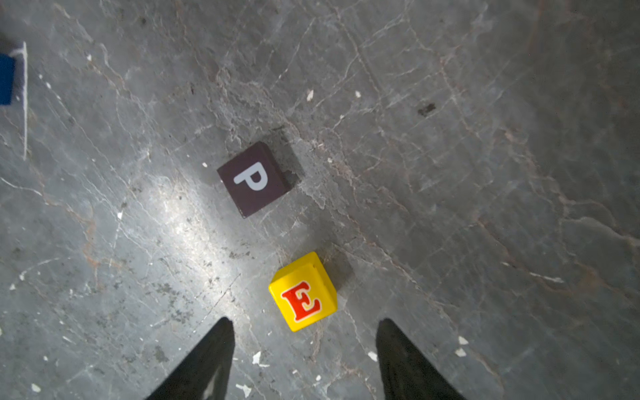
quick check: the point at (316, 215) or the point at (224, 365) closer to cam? That's the point at (224, 365).
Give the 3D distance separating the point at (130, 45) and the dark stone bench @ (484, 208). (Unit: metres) Around 0.226 m, point to point.
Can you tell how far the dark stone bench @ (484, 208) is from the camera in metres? I'd estimate 0.124 m.
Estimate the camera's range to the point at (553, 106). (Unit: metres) About 0.115 m.
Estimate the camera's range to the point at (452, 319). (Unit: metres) The camera is 0.133 m from the point at (452, 319).
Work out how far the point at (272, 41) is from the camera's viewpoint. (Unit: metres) Looks like 0.126 m.
